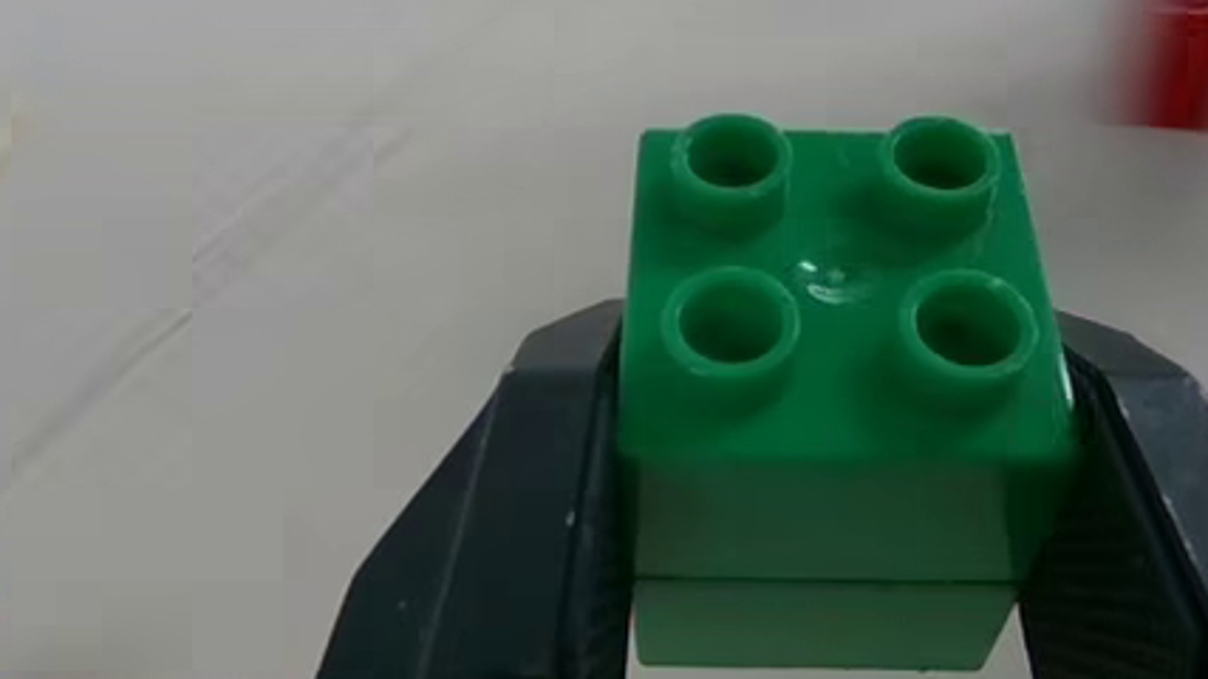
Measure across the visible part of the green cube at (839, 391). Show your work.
Real span ~ 3.1 cm
Endpoints: (621, 389), (1071, 395)
Span in pixels = sqrt((1071 - 621)**2 + (395 - 389)**2) = 450 px
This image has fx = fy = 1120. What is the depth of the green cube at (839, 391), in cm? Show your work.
Distance = focal length * real span / span in pixels = 1120 * 3.1 / 450 = 7.7 cm
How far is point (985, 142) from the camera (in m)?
0.088
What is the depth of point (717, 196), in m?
0.083
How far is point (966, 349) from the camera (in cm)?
8.0
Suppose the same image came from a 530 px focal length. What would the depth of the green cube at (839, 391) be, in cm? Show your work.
Distance = focal length * real span / span in pixels = 530 * 3.1 / 450 = 3.7 cm
